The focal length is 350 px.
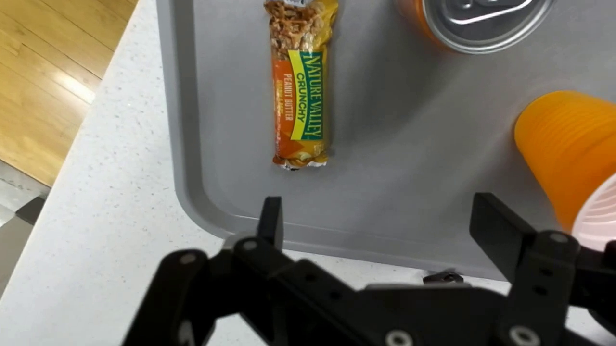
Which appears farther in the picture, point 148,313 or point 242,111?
point 242,111

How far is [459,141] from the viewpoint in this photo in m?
0.284

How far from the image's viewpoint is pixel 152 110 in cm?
29.8

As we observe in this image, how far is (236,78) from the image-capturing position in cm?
27.5

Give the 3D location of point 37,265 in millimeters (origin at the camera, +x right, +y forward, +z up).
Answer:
(-319, 409, -113)

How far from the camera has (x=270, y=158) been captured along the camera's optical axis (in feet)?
1.010

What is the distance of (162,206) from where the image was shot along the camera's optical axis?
34.9 cm

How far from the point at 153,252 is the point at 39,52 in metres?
1.175

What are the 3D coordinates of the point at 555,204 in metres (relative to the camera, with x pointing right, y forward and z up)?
(0.143, 0.207, -0.021)

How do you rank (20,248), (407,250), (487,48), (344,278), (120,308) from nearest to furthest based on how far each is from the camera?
(487,48) → (407,250) → (344,278) → (120,308) → (20,248)

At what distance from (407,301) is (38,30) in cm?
146.2

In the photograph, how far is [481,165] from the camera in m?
0.293

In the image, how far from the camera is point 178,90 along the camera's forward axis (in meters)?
0.268

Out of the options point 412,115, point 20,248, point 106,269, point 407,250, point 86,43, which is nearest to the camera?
point 412,115

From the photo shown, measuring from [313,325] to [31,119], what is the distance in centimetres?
160.7

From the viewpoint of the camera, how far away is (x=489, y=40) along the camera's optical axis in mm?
151

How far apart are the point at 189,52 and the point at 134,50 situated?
48mm

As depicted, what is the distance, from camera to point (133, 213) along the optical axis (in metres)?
0.357

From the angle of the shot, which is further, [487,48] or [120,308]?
[120,308]

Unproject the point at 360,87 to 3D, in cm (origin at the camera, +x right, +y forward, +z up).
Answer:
(3.8, 27.0, 6.3)

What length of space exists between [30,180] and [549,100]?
1.766 meters

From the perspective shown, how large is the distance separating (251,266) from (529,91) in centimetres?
25.3

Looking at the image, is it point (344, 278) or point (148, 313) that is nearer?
point (148, 313)
